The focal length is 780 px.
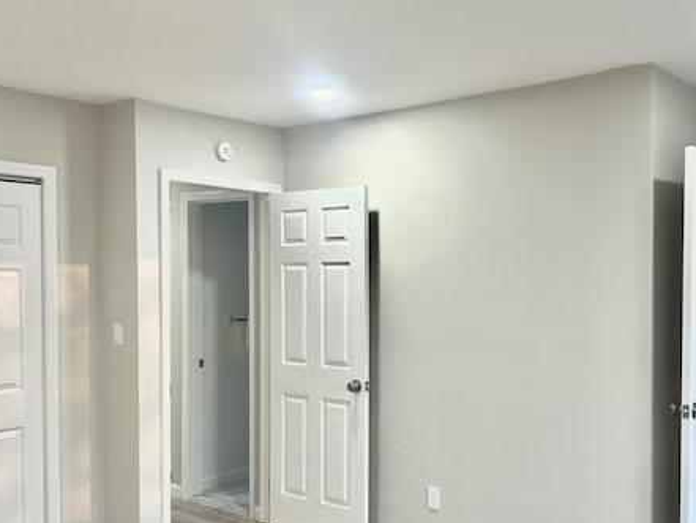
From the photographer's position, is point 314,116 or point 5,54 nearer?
point 5,54

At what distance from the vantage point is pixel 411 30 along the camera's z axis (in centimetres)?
302

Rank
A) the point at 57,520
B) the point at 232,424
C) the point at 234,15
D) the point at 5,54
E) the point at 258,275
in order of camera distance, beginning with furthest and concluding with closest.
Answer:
the point at 232,424
the point at 258,275
the point at 57,520
the point at 5,54
the point at 234,15

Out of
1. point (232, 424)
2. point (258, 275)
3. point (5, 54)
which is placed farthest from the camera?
point (232, 424)

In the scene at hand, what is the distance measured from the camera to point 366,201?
4.33 metres

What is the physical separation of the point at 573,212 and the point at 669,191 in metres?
0.45

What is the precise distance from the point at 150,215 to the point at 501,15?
2205mm

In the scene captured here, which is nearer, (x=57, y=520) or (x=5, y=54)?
(x=5, y=54)

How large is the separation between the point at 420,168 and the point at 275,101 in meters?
0.86

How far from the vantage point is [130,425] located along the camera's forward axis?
4150mm

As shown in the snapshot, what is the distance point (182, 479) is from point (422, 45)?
376cm

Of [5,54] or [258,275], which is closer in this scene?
[5,54]

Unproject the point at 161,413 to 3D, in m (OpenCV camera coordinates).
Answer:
(-1.00, 0.82, 4.21)

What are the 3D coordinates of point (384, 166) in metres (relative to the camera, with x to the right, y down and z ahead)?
(0.21, -0.54, 4.46)

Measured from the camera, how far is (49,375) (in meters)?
4.06

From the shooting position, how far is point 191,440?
564 cm

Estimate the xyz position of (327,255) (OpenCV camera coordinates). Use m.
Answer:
(-0.12, -0.03, 4.48)

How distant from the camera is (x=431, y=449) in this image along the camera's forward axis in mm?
4178

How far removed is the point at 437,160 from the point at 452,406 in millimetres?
1329

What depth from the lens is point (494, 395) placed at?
155 inches

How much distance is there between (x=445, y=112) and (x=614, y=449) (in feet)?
6.36

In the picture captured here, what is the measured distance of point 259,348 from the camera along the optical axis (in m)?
5.01

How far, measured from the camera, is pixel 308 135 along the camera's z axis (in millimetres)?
4867
